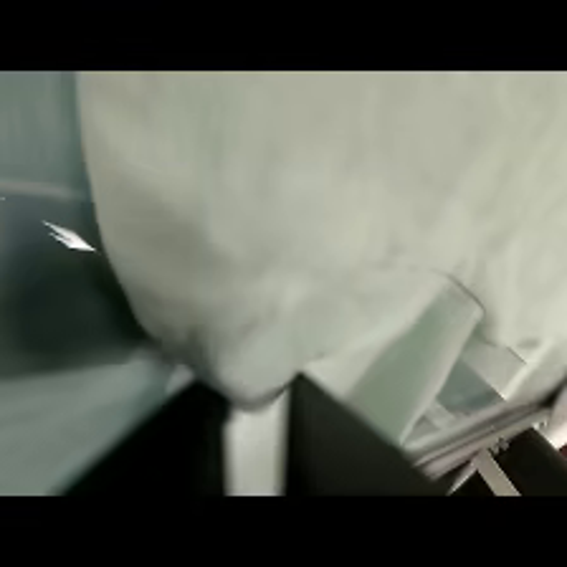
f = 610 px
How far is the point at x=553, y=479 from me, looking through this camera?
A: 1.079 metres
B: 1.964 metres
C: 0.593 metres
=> C: 0.593 metres
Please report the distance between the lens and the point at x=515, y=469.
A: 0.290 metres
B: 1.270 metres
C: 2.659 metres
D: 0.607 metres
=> D: 0.607 metres
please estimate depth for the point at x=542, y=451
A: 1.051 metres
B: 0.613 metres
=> B: 0.613 metres
